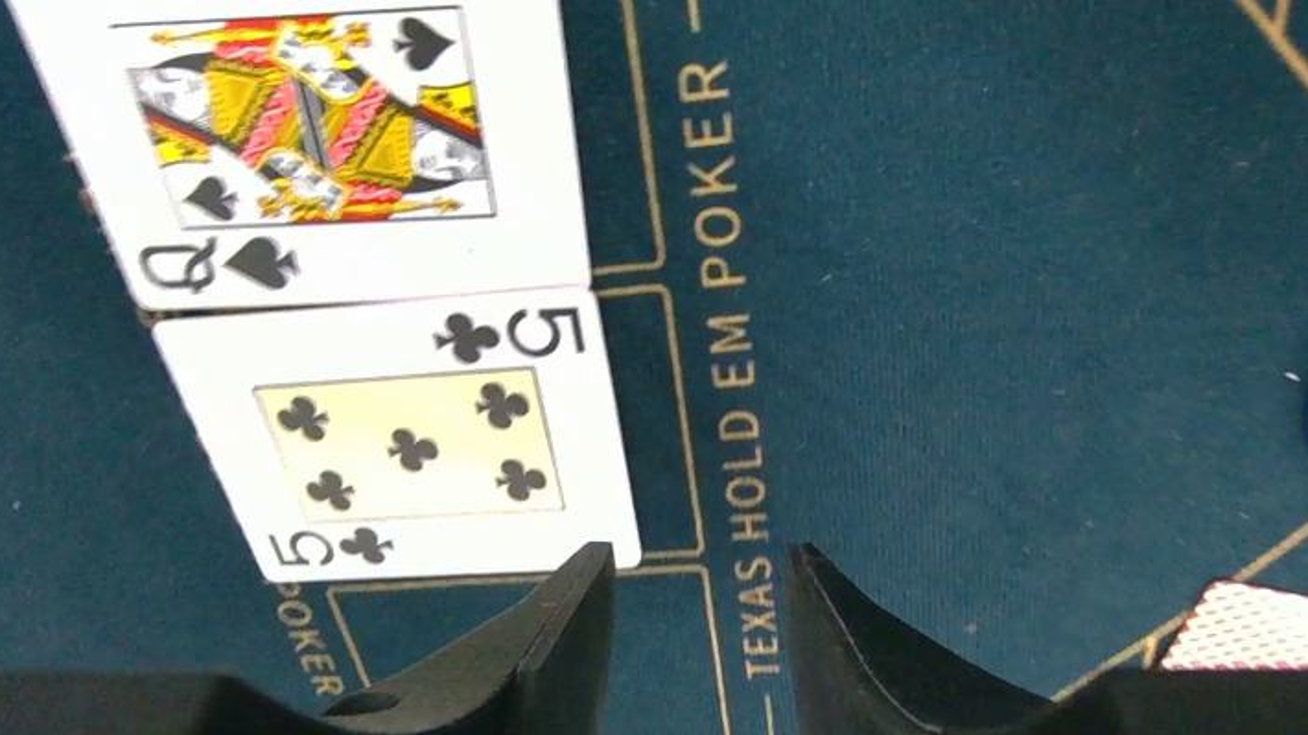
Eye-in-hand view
**Pick the nearer of the top card at <323, 151> and the lead card at <409, 422>.**
The top card.

**Do you know how wide the lead card at <409, 422> is? Roughly is fine. Spell it out.**
Eighty-seven millimetres.

